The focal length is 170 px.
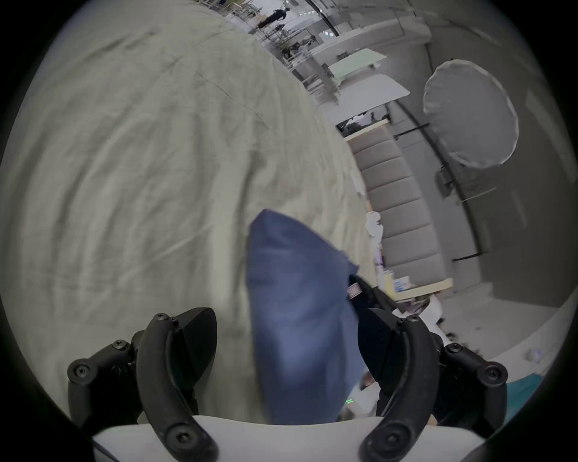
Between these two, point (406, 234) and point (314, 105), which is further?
point (406, 234)

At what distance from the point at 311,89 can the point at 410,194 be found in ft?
13.06

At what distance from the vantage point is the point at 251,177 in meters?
0.15

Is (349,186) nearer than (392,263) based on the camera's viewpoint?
Yes

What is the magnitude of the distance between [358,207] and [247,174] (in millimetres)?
557

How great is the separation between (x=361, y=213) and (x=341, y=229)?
1.117ft

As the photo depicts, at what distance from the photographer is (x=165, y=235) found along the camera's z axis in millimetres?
75

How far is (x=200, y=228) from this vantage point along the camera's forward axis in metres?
0.10

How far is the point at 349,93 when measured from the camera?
244.4 centimetres

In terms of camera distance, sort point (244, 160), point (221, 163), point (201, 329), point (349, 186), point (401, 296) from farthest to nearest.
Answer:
1. point (401, 296)
2. point (349, 186)
3. point (244, 160)
4. point (221, 163)
5. point (201, 329)

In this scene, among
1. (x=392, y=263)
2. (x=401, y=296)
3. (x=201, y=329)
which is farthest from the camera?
(x=392, y=263)

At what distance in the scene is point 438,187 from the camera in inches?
183.85

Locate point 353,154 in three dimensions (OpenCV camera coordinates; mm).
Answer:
(462, -559, 1097)

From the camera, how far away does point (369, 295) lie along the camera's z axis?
0.680 ft

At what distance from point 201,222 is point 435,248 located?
1035 mm

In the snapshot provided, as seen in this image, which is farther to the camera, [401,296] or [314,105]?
[401,296]

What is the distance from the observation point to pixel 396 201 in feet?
2.86

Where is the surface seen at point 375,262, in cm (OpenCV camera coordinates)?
(34.8, 12.4, 63.0)

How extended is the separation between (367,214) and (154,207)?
866 millimetres

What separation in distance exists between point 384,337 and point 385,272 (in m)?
0.86

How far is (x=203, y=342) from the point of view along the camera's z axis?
7.1cm

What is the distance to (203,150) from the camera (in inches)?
4.23

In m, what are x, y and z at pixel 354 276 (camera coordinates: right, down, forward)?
(0.096, 0.066, 0.234)
